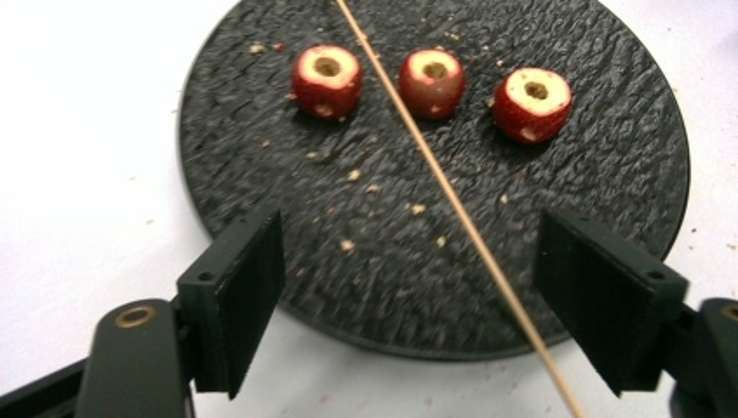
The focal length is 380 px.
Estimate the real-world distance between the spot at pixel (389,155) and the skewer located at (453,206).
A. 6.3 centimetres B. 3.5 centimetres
B.
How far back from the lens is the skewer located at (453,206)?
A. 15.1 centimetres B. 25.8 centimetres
A.
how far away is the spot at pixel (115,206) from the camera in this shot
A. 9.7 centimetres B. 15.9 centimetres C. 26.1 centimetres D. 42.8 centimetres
B.
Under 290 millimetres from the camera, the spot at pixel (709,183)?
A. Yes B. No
A.
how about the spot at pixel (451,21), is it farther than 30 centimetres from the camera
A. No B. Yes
A.
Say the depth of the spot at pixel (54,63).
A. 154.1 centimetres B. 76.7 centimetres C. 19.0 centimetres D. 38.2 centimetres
C.
